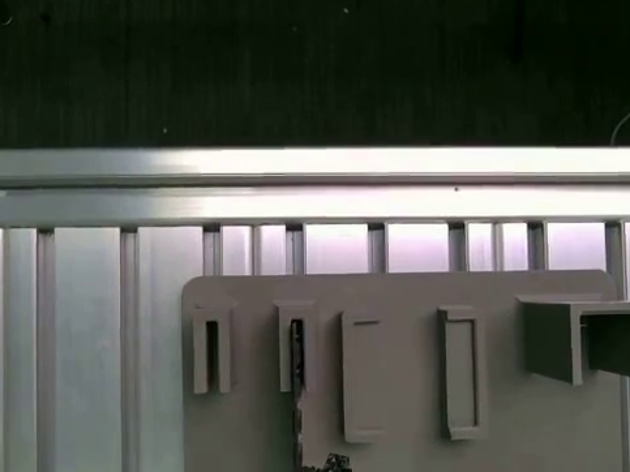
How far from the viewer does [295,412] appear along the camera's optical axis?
219 millimetres

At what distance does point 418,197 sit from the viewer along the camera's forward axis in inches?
10.19

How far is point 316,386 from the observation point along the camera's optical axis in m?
0.237

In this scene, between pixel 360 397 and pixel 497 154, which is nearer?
pixel 360 397

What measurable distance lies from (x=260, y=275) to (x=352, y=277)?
4.3cm

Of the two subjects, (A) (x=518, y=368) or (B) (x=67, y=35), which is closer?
(A) (x=518, y=368)

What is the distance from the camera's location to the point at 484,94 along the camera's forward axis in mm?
1151

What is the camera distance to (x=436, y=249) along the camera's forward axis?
255mm

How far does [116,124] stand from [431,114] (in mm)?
662

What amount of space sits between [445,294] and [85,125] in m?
1.012

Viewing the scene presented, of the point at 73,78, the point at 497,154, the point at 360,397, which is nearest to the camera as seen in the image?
the point at 360,397

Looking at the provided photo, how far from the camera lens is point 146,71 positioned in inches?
42.63

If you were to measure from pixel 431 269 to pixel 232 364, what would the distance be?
0.344 feet

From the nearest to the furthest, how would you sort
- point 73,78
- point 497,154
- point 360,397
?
point 360,397
point 497,154
point 73,78

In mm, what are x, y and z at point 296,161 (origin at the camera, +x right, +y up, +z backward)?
(-9, 36, -252)

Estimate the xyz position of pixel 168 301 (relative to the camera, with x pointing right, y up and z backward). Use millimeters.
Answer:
(-69, -31, -240)

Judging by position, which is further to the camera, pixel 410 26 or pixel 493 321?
pixel 410 26

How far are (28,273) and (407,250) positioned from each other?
0.182m

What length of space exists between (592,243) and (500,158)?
6.3cm

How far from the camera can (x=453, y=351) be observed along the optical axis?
236 millimetres

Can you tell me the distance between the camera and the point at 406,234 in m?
0.255

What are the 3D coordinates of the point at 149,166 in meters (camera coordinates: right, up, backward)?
(-0.079, 0.033, -0.245)

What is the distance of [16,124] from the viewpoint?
1.053 metres
